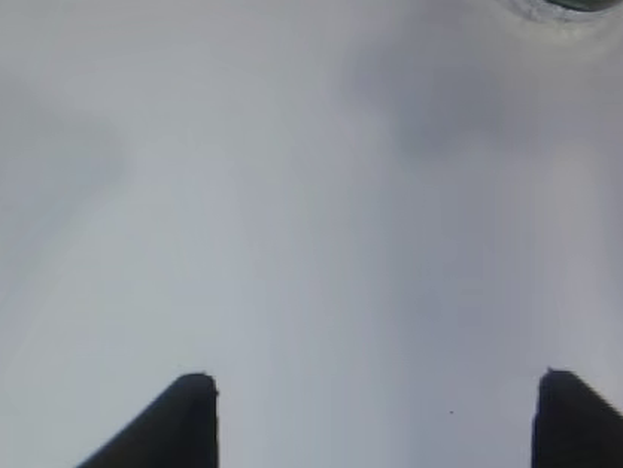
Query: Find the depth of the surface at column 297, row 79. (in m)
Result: 0.290 m
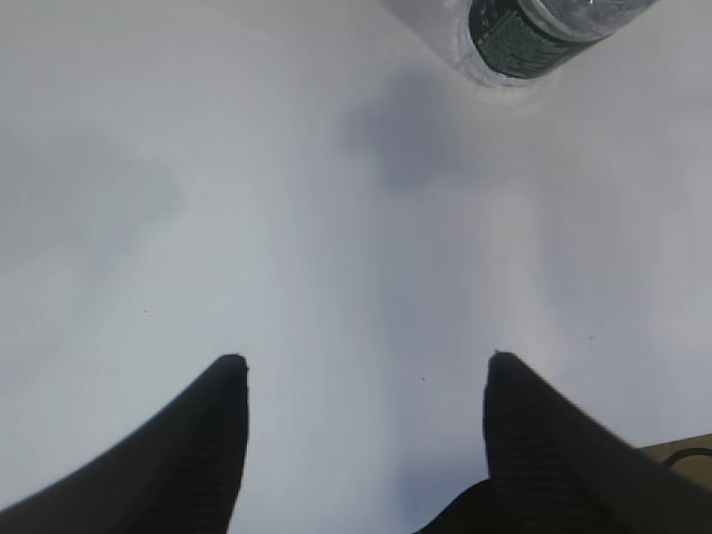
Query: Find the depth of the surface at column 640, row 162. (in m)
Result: 0.312 m
